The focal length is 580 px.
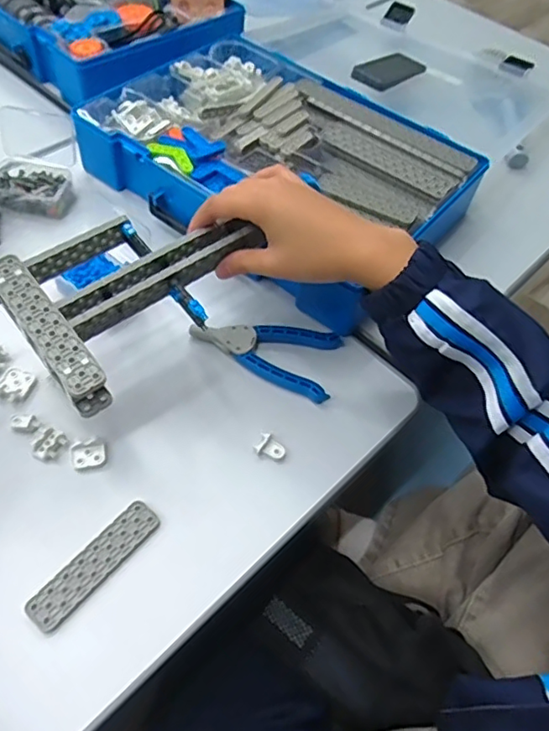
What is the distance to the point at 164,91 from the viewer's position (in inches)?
25.53

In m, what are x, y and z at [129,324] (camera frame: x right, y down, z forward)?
(-0.131, -0.038, 0.522)

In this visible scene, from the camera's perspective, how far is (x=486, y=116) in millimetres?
762

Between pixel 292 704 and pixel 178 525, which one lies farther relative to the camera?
pixel 292 704

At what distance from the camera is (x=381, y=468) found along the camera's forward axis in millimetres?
739

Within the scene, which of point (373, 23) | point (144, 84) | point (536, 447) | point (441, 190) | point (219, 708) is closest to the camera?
point (536, 447)

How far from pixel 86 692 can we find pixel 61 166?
0.48 m

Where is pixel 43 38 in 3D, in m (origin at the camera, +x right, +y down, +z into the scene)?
(-0.268, -0.380, 0.667)

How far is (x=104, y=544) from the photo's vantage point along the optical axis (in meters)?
0.40

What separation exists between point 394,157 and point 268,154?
0.13m

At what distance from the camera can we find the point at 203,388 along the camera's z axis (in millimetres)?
487

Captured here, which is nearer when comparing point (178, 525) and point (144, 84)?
point (178, 525)

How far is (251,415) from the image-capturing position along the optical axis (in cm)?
47.2

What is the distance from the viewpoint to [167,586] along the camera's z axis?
386 millimetres

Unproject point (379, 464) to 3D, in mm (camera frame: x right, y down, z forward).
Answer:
(135, 127, 740)

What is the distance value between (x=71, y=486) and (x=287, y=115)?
1.455 ft

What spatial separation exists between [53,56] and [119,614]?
0.62 m

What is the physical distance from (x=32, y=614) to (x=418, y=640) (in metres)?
0.29

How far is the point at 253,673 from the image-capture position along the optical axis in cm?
48.9

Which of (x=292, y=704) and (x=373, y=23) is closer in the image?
(x=292, y=704)

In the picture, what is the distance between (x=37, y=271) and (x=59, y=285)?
0.347 ft

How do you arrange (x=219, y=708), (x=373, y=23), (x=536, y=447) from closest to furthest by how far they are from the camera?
(x=536, y=447) → (x=219, y=708) → (x=373, y=23)

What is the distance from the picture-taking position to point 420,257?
0.38 m
